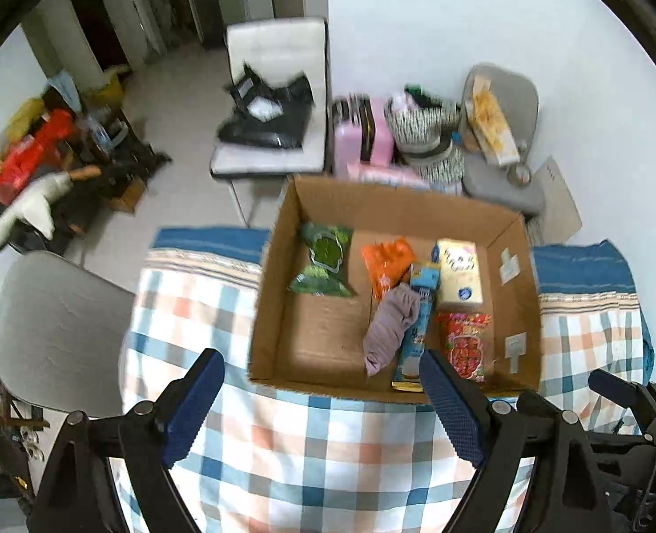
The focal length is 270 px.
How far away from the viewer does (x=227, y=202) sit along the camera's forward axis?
1.393 m

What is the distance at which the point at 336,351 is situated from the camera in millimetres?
356

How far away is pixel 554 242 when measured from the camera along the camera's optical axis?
83.1cm

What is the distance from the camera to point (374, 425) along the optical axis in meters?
0.317

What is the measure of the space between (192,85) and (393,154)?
2.359 m

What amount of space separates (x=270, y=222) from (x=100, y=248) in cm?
116.3

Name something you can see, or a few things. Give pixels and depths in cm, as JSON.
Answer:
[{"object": "purple fuzzy cloth", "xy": [391, 324], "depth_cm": 32.6}, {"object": "checked cloth-covered worktop", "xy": [319, 462], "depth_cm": 29.4}, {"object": "blue pouch", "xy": [419, 324], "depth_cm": 33.7}, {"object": "open brown cardboard box", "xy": [274, 284], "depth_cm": 32.5}]

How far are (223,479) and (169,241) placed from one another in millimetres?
403

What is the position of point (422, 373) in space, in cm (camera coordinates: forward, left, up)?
(11.2, -4.3, -4.8)

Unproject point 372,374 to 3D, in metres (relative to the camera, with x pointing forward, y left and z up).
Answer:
(0.314, -0.055, -0.132)

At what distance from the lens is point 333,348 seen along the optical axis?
357mm

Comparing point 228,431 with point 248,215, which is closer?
point 228,431

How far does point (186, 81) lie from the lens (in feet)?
6.896

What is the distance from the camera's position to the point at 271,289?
314 mm

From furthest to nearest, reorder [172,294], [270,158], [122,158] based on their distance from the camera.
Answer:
[122,158] > [270,158] > [172,294]

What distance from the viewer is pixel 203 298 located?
37.9cm

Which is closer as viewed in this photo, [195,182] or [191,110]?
[195,182]

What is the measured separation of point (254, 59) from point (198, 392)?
3.933ft
